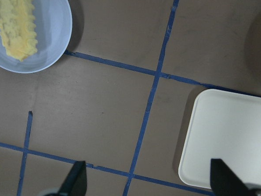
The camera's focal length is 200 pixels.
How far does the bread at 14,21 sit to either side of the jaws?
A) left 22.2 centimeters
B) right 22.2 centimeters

A

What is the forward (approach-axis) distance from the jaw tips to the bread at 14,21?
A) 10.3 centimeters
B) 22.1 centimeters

B

